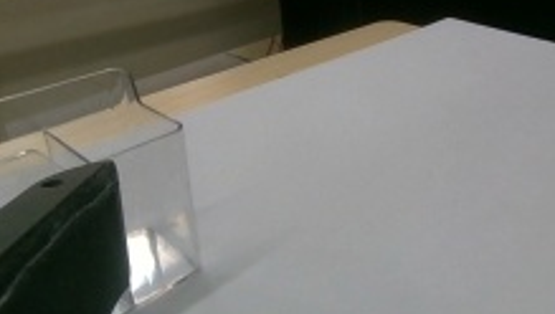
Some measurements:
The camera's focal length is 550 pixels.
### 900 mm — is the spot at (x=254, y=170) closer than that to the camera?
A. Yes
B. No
A

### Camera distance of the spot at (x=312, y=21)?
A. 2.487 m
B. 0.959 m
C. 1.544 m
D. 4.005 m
C

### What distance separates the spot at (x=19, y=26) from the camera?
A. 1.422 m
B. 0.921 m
A

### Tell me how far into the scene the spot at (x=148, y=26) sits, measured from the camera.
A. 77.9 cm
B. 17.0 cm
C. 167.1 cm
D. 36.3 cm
C

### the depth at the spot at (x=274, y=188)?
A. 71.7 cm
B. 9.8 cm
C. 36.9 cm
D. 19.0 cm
C

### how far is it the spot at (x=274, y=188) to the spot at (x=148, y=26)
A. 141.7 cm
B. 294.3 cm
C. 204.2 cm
A

